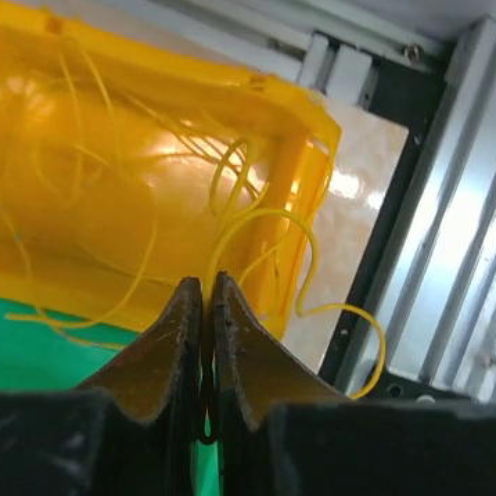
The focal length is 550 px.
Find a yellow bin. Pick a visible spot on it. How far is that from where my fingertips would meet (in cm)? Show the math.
Where the fingertips would meet: pixel (210, 287), depth ≈ 14.9 cm
Yellow bin: pixel (96, 157), depth ≈ 29.9 cm
Forward = object depth - fingertip depth = 29.9 - 14.9 = 15.0 cm
Right of the fingertips ≈ -6.7 cm
Down from the fingertips ≈ -5.1 cm
Distance = sqrt(forward^2 + right^2 + down^2) = sqrt(15.0^2 + (-6.7)^2 + (-5.1)^2) = 17.2 cm
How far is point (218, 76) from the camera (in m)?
0.233
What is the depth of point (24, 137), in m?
0.295
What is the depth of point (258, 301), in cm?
27.9
